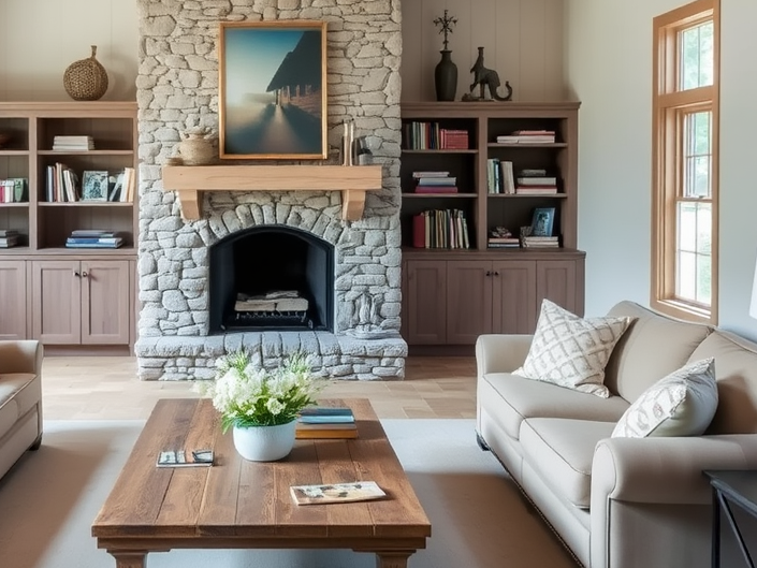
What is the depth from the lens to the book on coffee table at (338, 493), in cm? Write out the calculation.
Edges: (291, 496), (384, 490)
True span across the line of sight ≈ 30.6 cm
Span in pixels = √((384 - 291)² + (496 - 490)²) = 93 px
Focal length ≈ 970 px
Depth = focal length · true span / span in pixels = 970 · 30.6 / 93 = 319.2 cm
